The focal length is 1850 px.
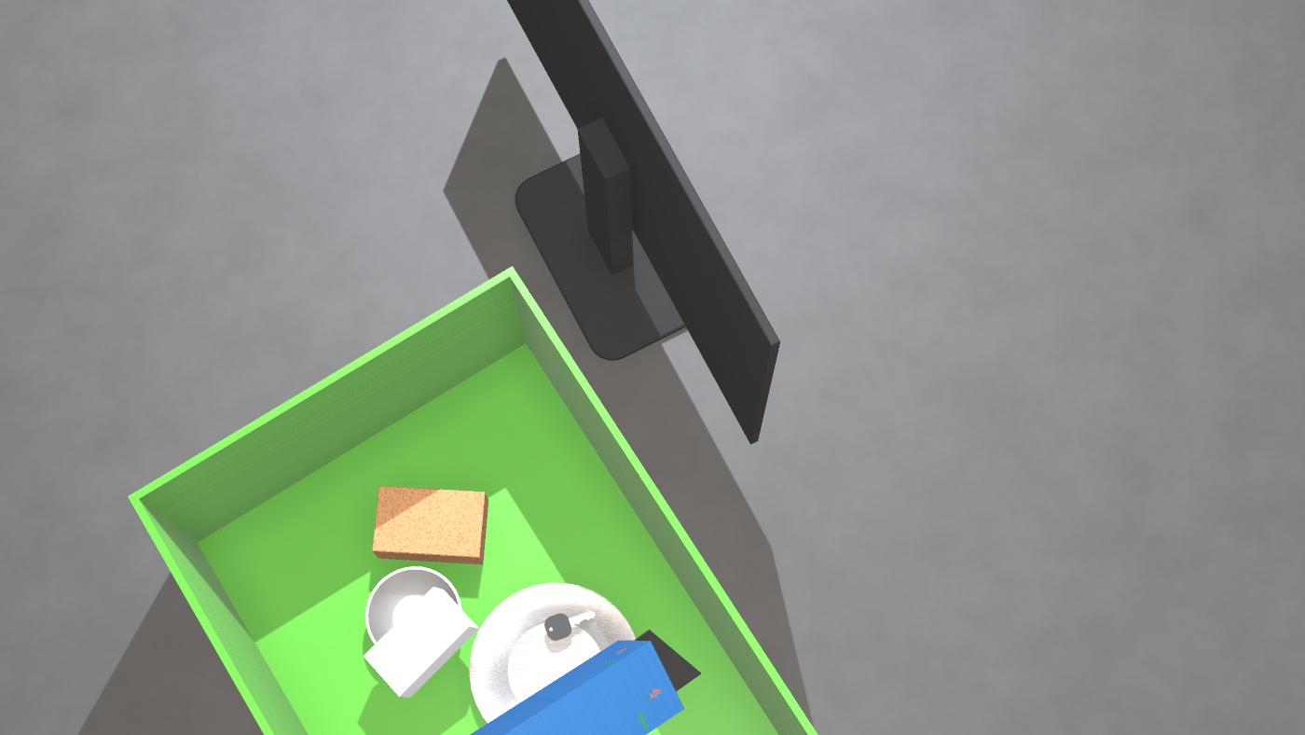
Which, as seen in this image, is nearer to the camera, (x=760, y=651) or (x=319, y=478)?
(x=760, y=651)

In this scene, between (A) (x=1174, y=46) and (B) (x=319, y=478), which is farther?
(A) (x=1174, y=46)

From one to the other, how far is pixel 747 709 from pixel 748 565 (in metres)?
0.14

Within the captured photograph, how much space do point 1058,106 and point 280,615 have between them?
0.97m

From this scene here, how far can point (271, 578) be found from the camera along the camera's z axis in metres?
1.84

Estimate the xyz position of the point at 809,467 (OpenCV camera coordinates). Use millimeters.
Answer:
(159, 101, 1875)

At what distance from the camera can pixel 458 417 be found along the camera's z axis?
74.29 inches

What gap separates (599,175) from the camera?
5.511ft

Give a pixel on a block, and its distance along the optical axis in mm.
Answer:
[420, 643], 1752 mm

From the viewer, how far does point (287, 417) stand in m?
1.68

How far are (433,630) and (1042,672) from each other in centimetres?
59.6

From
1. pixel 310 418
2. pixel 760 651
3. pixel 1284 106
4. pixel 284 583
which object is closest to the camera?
pixel 760 651

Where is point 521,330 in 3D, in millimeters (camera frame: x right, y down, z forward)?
(-132, -37, 1862)

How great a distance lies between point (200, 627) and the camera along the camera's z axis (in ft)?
6.01

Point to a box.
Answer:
(431, 525)

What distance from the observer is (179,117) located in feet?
6.50

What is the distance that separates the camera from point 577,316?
1908mm

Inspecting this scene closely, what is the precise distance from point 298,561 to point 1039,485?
0.75 meters

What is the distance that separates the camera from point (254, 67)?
6.547 ft
